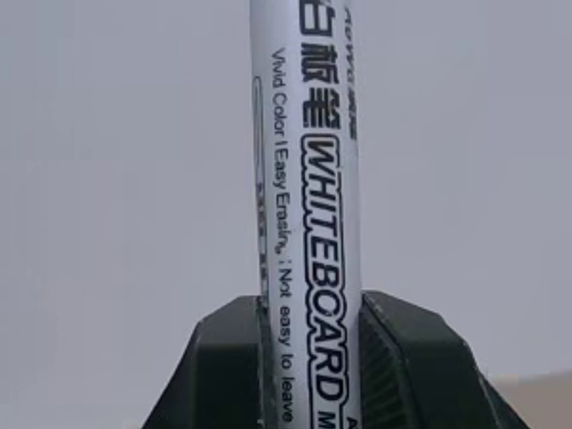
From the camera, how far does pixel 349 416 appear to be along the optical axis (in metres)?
0.09

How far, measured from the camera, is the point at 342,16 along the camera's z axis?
94 mm

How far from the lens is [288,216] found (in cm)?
9.1

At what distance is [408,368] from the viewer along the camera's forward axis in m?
0.07

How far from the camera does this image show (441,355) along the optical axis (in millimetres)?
75

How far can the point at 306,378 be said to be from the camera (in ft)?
0.29

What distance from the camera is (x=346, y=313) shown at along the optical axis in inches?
3.52
